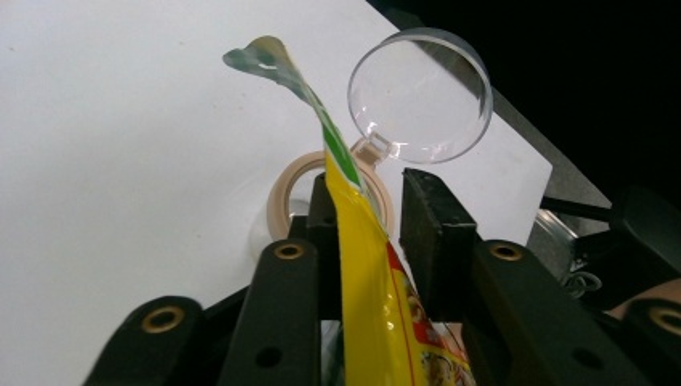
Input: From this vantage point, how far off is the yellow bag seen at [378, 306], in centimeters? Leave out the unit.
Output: 7.2
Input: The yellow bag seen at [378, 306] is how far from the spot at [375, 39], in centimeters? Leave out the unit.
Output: 40.0
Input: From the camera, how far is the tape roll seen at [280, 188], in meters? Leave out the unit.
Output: 0.203
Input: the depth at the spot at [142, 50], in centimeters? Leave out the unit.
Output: 29.8
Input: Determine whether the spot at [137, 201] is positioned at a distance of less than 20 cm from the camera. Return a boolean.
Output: False
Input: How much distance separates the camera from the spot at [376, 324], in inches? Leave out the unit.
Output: 2.7
